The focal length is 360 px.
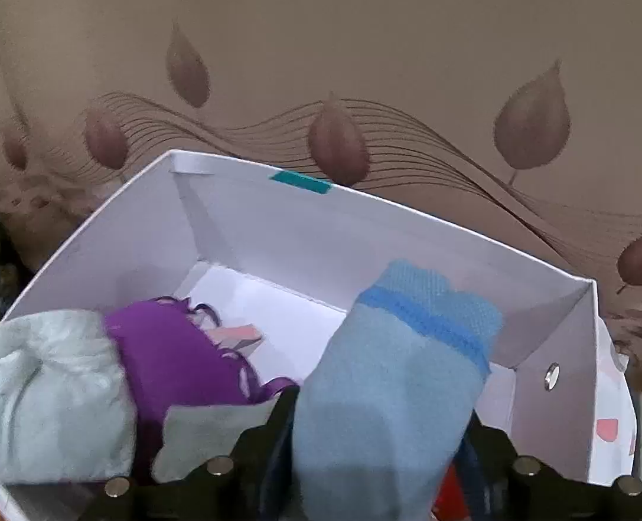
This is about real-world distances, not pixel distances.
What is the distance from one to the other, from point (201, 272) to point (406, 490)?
27.7cm

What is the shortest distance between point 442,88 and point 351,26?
7.8 cm

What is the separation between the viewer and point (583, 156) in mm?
200

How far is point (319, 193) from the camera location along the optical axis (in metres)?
0.216

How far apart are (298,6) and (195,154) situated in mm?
127

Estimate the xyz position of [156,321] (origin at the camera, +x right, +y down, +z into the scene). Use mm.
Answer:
(-96, 33, 194)

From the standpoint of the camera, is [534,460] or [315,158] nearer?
[534,460]

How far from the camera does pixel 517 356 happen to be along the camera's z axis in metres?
0.231

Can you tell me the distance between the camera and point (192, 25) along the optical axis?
0.249m

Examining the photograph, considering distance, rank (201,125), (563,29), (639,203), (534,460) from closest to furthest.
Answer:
(534,460)
(563,29)
(639,203)
(201,125)

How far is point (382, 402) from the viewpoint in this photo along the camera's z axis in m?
0.079

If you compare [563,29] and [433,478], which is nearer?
[433,478]

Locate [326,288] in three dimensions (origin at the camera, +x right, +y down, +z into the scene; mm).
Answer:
(4, 21, 275)

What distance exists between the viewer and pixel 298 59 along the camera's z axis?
0.824 ft

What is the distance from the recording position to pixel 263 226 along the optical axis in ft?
0.846

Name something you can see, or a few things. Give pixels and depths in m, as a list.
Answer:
- rolled light blue underwear [384,422]: 0.077 m
- white shoe box [273,233]: 0.258 m

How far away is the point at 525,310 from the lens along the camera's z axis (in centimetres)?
19.8

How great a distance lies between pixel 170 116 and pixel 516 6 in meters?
0.333
